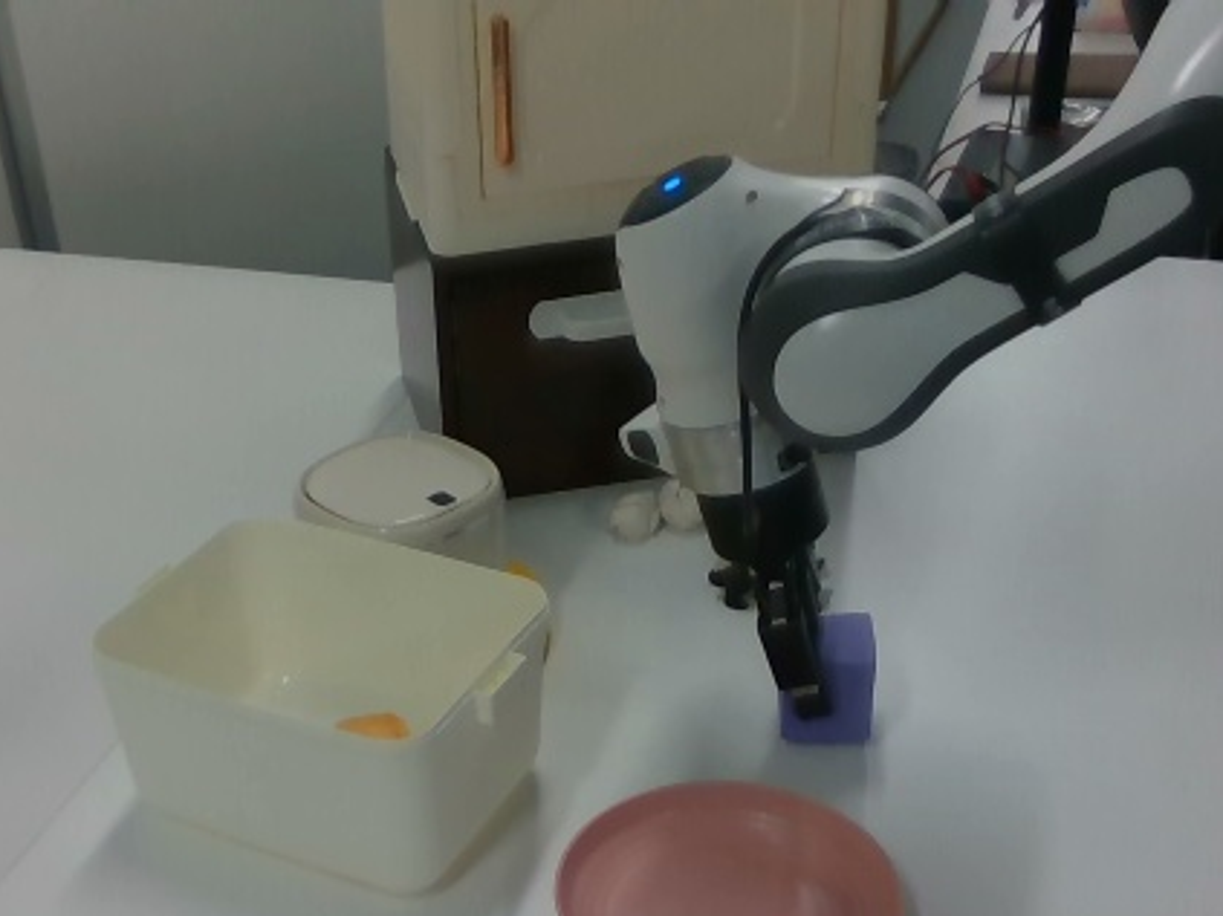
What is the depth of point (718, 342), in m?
0.97
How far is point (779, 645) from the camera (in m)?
1.06
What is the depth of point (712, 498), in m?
1.06
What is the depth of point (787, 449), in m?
1.02
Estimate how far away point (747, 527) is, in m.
1.05
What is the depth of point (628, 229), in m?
0.96
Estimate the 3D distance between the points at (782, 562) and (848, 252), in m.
0.22
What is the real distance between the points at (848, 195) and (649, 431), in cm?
18.9
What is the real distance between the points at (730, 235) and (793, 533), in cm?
18.9
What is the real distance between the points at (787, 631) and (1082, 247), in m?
0.30
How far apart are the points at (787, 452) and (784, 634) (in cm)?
11.0
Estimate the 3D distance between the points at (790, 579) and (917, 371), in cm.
21.7
